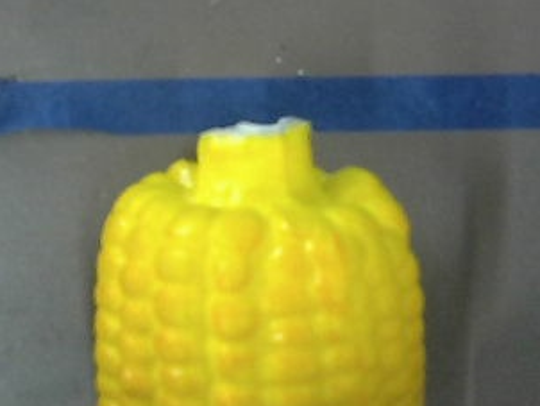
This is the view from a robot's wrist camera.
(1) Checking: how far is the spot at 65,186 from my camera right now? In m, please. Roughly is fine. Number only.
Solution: 0.15
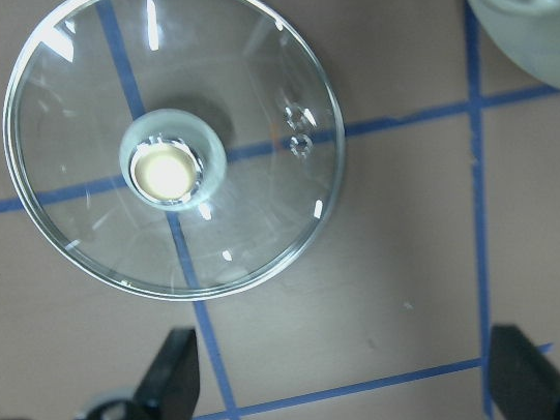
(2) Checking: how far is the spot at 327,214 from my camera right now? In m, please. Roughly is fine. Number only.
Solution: 0.37
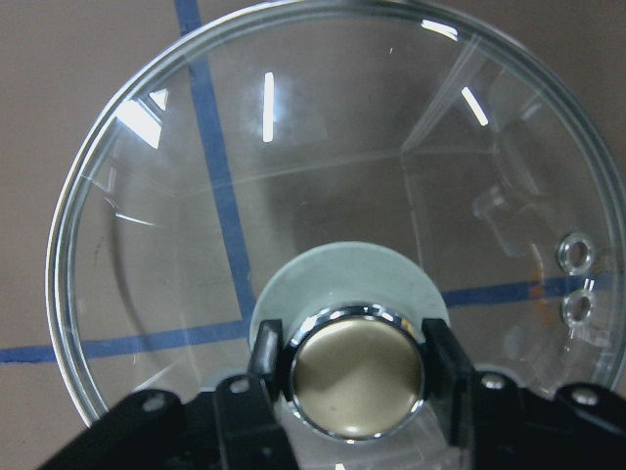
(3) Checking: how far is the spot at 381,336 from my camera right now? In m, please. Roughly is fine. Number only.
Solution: 0.12
